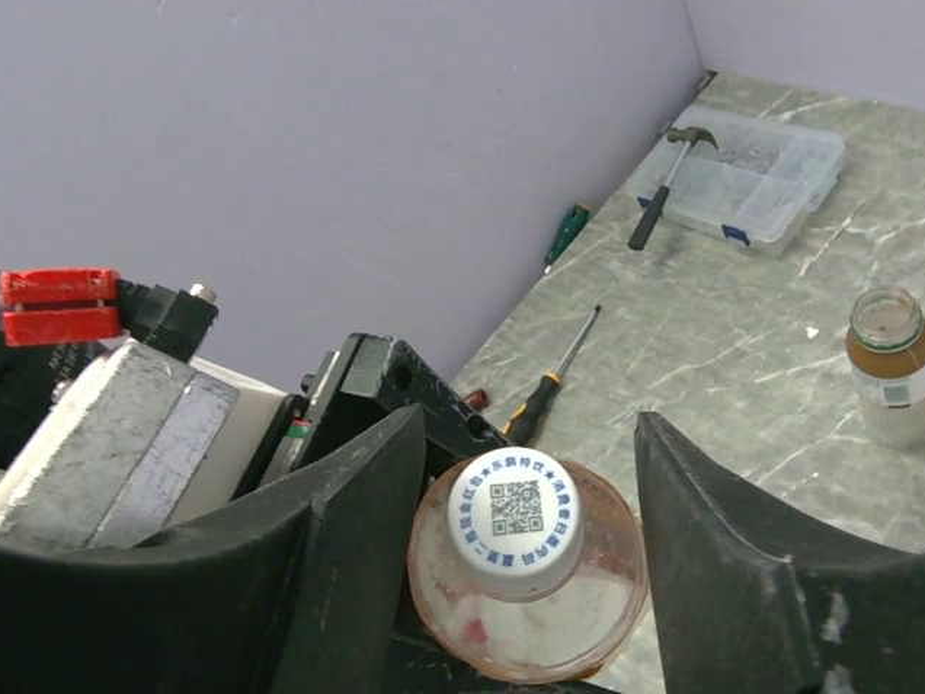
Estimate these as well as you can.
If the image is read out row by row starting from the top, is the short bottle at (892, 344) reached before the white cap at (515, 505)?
yes
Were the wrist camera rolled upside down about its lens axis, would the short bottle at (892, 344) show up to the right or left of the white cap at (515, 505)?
left
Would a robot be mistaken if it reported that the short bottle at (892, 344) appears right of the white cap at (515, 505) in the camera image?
no
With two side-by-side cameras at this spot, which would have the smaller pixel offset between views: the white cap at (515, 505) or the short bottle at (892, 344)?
the short bottle
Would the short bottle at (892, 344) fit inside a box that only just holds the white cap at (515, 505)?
no
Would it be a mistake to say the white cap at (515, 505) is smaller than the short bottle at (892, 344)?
no
